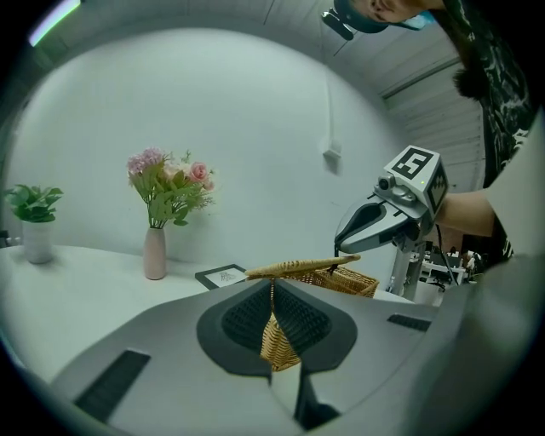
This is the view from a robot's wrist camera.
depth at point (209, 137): 405 millimeters
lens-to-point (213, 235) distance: 421 millimeters
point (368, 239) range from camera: 148 millimeters
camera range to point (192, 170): 228 millimeters
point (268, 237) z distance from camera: 489 millimeters
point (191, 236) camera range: 395 millimeters
